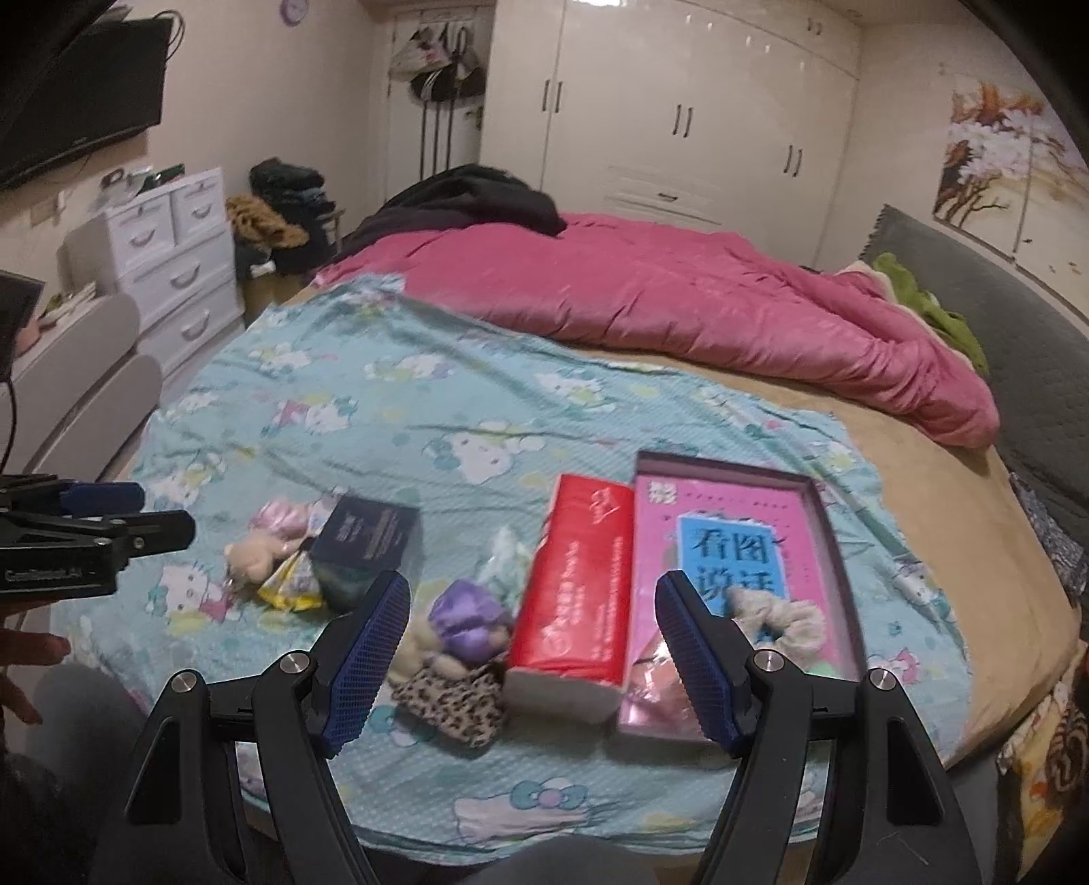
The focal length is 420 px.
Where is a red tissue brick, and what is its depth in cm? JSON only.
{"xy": [579, 586], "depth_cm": 26.8}
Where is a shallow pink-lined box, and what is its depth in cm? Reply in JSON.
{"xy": [736, 473], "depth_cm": 44.7}
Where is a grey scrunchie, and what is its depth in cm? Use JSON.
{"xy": [783, 617], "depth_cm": 29.9}
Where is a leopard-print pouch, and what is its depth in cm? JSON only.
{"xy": [450, 702], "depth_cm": 25.0}
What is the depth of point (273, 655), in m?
0.268
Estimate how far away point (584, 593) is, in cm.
26.5
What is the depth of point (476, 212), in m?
0.998
